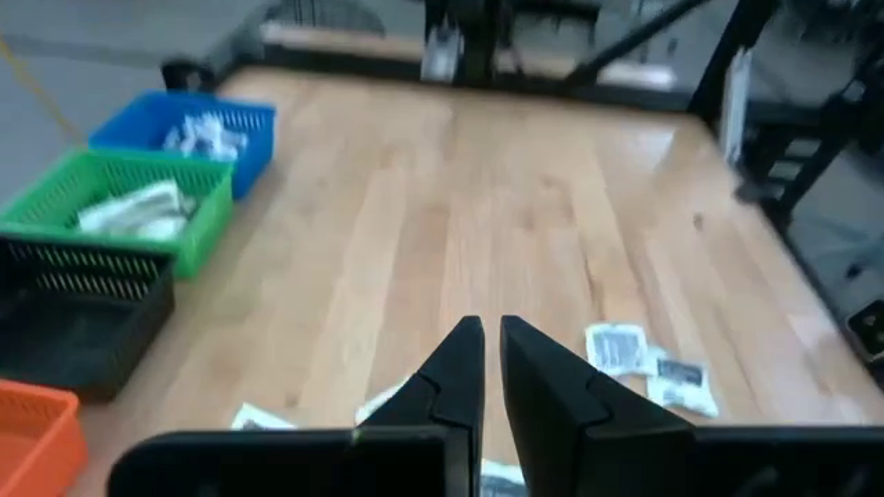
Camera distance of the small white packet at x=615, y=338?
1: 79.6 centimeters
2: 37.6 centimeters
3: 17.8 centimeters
2
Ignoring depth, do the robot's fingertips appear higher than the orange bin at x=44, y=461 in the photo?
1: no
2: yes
2
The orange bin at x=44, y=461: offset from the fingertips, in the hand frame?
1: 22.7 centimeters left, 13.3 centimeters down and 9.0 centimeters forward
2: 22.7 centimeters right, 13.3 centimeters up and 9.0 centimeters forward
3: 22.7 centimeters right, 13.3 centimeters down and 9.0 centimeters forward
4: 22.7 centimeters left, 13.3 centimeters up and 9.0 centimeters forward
1
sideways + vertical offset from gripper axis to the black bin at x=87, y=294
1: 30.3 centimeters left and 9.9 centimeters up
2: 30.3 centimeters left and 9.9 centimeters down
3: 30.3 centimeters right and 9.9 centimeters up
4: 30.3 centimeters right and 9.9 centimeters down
2
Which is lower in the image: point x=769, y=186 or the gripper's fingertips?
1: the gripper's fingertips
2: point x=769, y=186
1
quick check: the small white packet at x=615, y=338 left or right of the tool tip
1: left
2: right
2
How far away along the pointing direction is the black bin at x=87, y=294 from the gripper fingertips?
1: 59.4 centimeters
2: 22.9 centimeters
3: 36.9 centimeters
2
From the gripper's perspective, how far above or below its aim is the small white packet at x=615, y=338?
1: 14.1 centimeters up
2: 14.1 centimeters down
2
